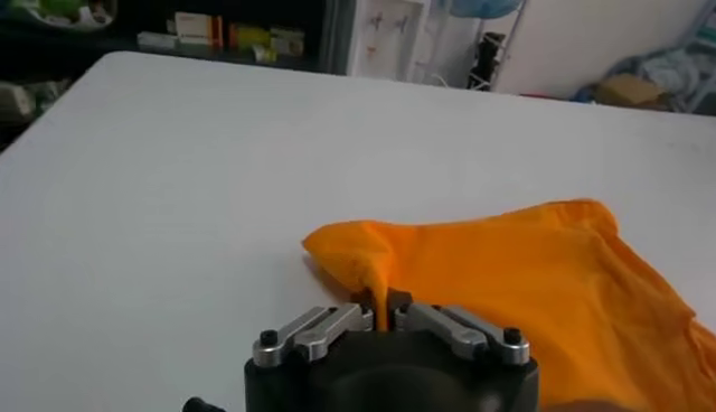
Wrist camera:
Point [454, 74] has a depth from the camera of 6.6 feet.
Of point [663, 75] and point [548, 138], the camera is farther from point [663, 75].
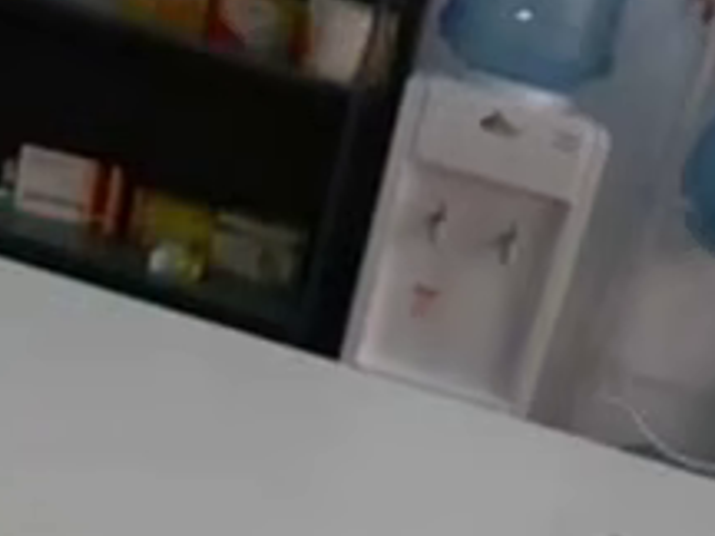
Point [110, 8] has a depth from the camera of 6.2 feet.
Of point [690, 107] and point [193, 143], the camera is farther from point [193, 143].
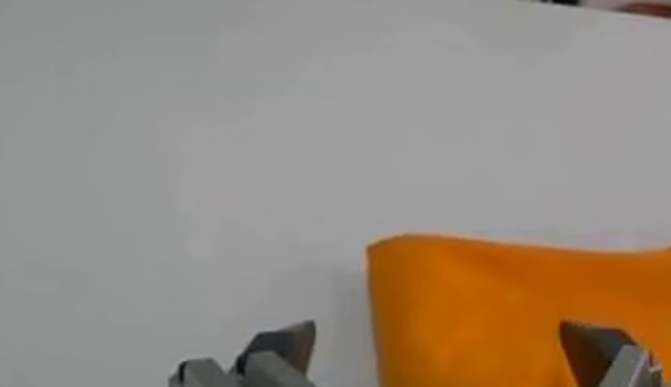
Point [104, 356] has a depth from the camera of 0.8 feet.
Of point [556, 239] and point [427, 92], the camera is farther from point [427, 92].
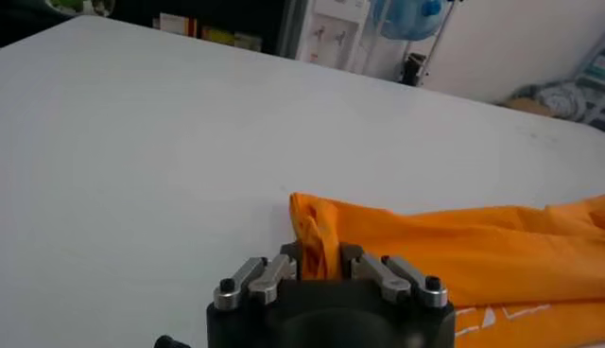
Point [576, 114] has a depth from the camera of 6.9 feet.
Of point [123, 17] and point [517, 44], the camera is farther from point [517, 44].
